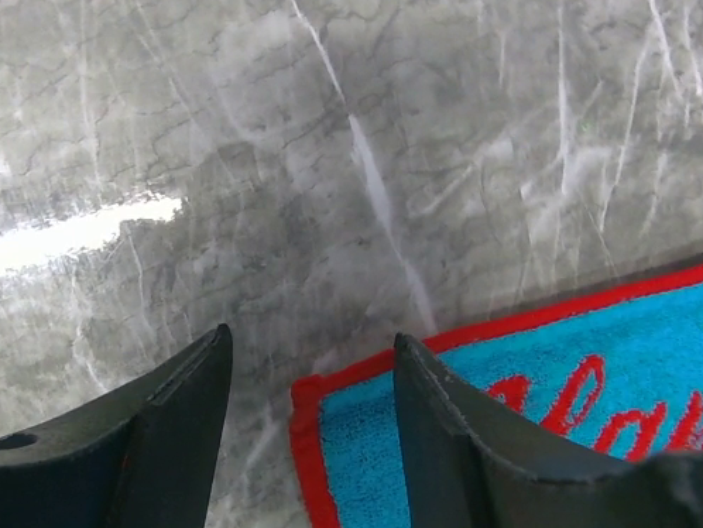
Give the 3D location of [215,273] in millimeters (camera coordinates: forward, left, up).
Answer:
(149, 37, -3)

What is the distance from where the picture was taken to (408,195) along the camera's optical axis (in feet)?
0.519

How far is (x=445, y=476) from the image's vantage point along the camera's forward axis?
8.2 cm

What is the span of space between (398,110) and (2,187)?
10.4 cm

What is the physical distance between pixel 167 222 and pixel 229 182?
1.9cm

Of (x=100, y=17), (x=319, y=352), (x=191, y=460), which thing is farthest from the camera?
(x=319, y=352)

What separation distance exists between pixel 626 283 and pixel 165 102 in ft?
0.487

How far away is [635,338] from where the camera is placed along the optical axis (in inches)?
7.06

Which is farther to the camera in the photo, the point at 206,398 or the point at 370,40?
the point at 370,40

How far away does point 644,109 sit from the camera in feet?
0.562

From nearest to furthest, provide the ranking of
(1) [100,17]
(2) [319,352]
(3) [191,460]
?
(3) [191,460], (1) [100,17], (2) [319,352]

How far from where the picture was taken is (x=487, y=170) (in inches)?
6.39

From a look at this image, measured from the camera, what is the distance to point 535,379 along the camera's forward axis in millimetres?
173

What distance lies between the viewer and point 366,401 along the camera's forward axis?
16.3cm

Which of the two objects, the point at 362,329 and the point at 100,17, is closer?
the point at 100,17

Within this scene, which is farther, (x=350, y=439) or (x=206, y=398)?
(x=350, y=439)

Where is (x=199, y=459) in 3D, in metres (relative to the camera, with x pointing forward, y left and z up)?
(0.115, 0.032, -0.042)

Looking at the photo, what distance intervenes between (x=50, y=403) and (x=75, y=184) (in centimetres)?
5.9

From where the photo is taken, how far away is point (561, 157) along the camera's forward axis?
6.58 inches

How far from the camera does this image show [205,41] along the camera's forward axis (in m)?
0.140

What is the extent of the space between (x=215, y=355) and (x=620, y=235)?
129mm

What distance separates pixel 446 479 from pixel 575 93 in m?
0.128

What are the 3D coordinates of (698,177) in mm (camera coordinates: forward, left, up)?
(179, -110, 28)
